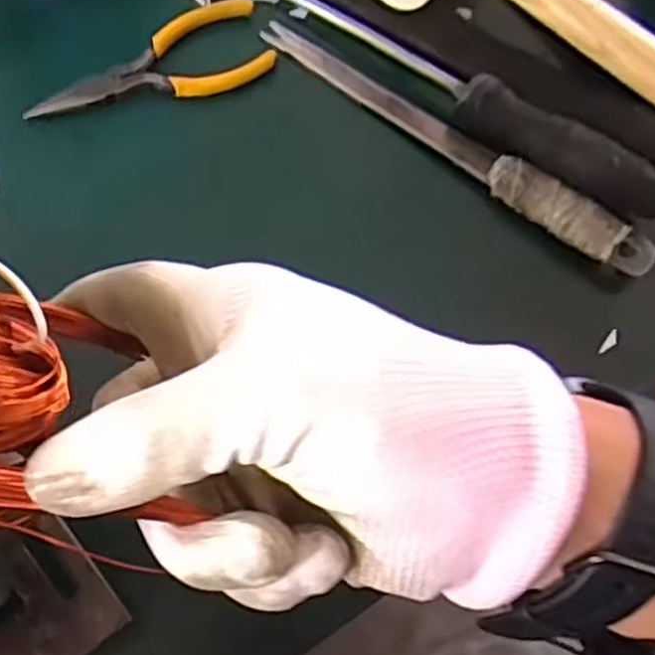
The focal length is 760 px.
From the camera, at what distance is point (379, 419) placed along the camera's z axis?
0.547ft

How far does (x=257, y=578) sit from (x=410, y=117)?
270 millimetres

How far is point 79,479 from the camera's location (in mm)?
161

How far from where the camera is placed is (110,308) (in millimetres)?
237

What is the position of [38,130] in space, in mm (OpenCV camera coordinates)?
(-143, -96, 372)

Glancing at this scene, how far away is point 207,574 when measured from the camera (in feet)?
0.599

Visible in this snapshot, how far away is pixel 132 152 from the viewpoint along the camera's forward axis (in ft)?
1.243

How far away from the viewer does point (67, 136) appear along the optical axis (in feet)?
1.229

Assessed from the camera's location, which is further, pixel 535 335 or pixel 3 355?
pixel 535 335

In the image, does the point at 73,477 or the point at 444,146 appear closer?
the point at 73,477

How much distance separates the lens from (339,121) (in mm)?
392

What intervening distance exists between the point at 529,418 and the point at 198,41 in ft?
0.983

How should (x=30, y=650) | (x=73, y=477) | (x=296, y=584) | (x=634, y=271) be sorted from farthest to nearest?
(x=634, y=271) > (x=30, y=650) > (x=296, y=584) > (x=73, y=477)

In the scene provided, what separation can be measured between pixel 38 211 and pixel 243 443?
0.243 meters

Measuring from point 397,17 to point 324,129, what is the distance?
0.065m

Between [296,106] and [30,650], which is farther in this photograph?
[296,106]

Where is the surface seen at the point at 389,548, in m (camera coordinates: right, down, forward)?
(0.015, 0.054, 0.186)

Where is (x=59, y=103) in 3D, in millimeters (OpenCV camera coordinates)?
(-131, -107, 371)

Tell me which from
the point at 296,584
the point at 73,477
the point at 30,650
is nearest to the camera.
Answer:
the point at 73,477

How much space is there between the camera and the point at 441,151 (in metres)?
0.388

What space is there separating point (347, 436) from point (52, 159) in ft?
0.878

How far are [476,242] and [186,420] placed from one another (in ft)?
0.821

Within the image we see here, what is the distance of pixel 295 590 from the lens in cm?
19.3
